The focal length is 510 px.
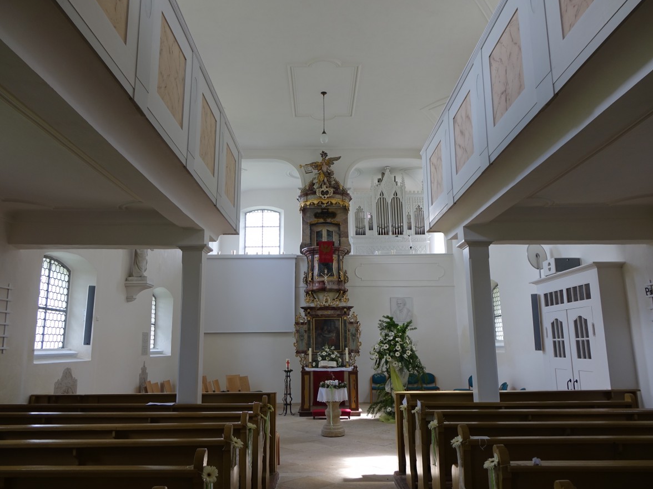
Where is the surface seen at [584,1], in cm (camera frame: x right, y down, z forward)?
(149, -141, 293)

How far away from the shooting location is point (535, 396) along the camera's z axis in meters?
6.27

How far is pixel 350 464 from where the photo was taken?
681cm

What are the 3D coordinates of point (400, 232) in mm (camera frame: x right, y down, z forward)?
(2175, -367, 14862)

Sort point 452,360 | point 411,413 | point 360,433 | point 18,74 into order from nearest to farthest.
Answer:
1. point 18,74
2. point 411,413
3. point 360,433
4. point 452,360

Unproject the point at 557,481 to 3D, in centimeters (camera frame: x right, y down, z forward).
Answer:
(93, 96, 205)

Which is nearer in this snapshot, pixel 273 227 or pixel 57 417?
pixel 57 417

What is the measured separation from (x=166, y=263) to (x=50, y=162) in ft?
23.0

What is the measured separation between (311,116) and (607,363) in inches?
330

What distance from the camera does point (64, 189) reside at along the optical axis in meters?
5.19

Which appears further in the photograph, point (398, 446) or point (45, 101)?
point (398, 446)

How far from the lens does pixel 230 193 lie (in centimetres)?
702

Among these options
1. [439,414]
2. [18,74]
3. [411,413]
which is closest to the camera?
[18,74]

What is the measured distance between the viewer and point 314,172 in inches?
544

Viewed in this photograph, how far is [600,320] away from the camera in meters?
7.04

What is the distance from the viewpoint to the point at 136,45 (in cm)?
334

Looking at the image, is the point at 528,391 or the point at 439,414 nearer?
the point at 439,414

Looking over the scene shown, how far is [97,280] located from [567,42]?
7271mm

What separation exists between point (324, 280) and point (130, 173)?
891cm

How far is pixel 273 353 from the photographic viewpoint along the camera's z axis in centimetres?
1349

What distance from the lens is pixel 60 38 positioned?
2575mm

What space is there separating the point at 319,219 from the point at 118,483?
10.8 metres

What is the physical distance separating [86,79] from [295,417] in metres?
9.74
